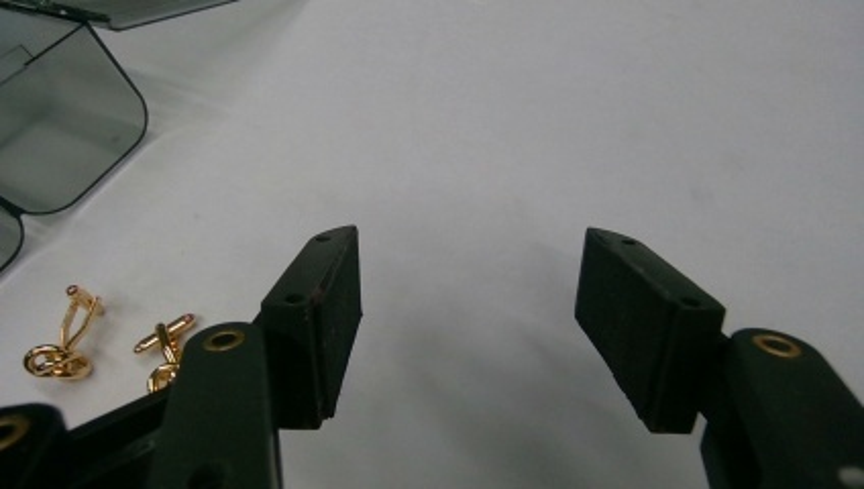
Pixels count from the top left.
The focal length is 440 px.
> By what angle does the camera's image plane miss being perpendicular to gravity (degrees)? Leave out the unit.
33
